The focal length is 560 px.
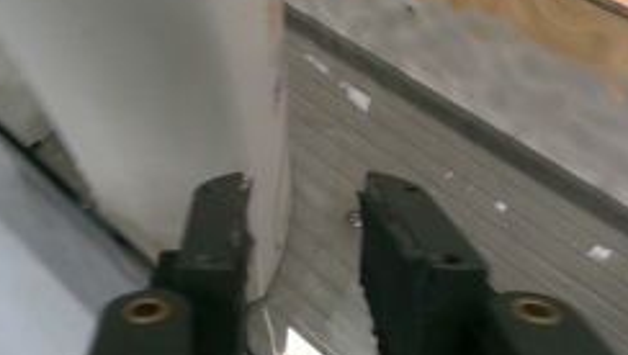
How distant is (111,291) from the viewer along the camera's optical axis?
20.4 centimetres

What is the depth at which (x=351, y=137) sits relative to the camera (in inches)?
9.49

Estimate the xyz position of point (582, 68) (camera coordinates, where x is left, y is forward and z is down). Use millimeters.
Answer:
(-90, 199, -37)

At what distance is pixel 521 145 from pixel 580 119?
0.029 meters

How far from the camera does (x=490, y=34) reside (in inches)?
8.46

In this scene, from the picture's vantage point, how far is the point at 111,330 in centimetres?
6.4

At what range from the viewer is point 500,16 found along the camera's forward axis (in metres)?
0.206

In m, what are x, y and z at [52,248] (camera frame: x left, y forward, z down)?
(0.104, 0.212, 0.028)

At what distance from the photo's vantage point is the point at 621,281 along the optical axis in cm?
21.1

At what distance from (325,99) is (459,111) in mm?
58

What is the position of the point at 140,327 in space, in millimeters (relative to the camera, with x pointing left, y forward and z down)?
(21, 65, 18)

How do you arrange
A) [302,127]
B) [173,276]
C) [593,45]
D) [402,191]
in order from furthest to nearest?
[302,127] > [593,45] > [402,191] > [173,276]

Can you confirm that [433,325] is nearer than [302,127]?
Yes

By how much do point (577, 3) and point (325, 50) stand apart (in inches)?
4.43

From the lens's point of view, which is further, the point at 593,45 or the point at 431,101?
the point at 431,101

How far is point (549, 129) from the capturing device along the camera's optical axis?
0.228 m

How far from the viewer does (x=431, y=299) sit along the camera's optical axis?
0.078 m

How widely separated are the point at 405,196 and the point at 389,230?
10 millimetres

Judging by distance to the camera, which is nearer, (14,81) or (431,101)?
(14,81)

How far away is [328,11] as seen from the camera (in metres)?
0.268

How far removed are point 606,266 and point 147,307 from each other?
0.193 metres

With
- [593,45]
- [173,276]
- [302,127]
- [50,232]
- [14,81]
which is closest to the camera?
[173,276]

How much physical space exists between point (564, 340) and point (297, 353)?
138mm
